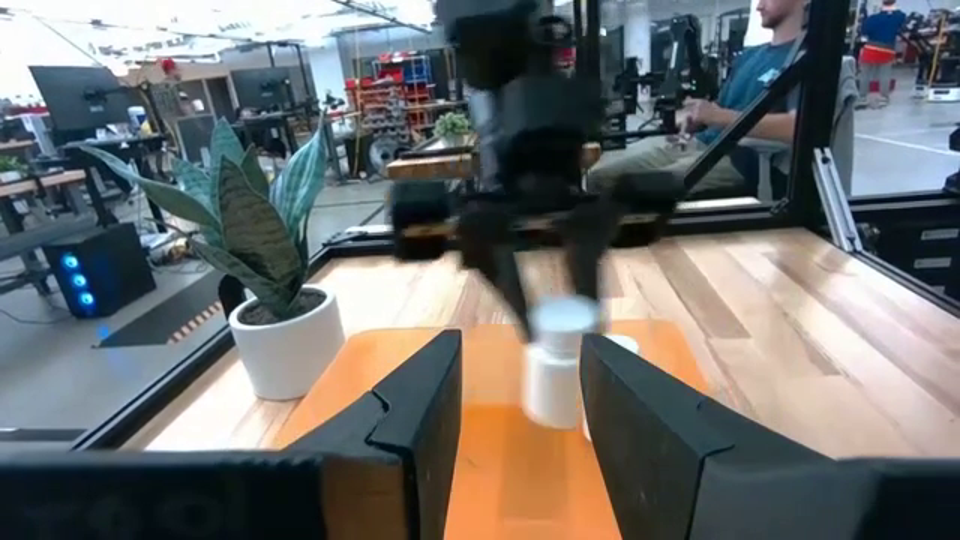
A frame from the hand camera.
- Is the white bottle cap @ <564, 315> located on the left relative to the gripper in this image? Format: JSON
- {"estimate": false}
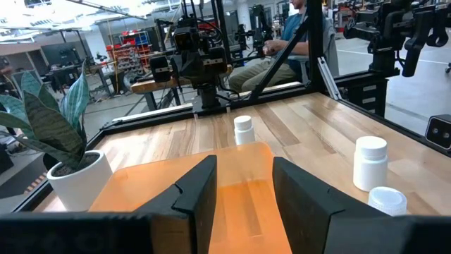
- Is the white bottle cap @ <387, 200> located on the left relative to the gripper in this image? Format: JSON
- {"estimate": false}
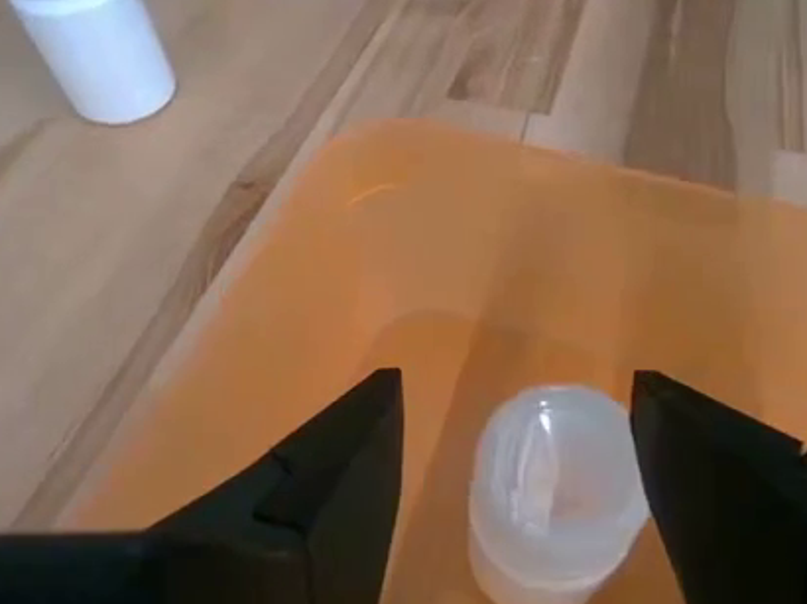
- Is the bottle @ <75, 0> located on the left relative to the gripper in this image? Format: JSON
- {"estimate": true}
